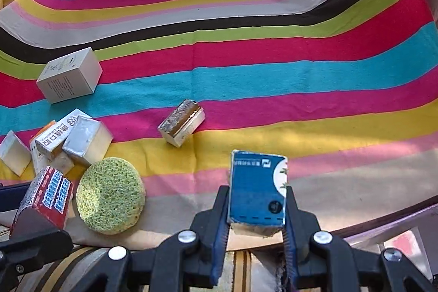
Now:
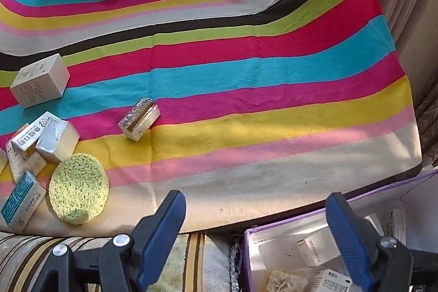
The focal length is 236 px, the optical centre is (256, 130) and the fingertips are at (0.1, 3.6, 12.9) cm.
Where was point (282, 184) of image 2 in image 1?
[338, 201]
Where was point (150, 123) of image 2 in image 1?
[193, 127]
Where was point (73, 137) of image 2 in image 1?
[106, 139]
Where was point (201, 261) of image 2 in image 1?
[248, 284]
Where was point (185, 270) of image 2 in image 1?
out of view
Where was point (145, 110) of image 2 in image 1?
[188, 113]
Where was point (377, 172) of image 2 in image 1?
[427, 188]
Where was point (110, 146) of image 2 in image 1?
[147, 150]
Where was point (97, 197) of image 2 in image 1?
[131, 208]
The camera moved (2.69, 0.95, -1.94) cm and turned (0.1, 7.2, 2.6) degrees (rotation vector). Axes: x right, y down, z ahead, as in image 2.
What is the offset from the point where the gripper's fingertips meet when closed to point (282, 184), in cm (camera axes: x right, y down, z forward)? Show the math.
Match in image 1: (338, 201)
Lens distortion: too large to triangulate
Estimated depth ≈ 23.7 cm
Right of the camera = (x - centre x) * depth / focal length = (282 - 256) * 23.7 / 236 = 2.6 cm
Down from the camera = (y - centre y) * depth / focal length = (184 - 130) * 23.7 / 236 = 5.4 cm
From the fingertips = (right, down, depth) - fingertips = (2.6, 5.4, 23.7) - (0.1, 3.6, 12.9) = (2.5, 1.8, 10.8) cm
Between the fingers? no
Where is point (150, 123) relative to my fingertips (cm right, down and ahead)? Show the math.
Match in image 1: (193, 127)
Lens distortion: too large to triangulate
Estimated depth ≈ 24.8 cm
Right of the camera ≈ -12.1 cm
Down from the camera ≈ -0.9 cm
From the fingertips = (right, down, depth) - fingertips = (-12.1, -0.9, 24.8) - (0.1, 3.6, 12.9) = (-12.2, -4.5, 11.9) cm
Between the fingers? no
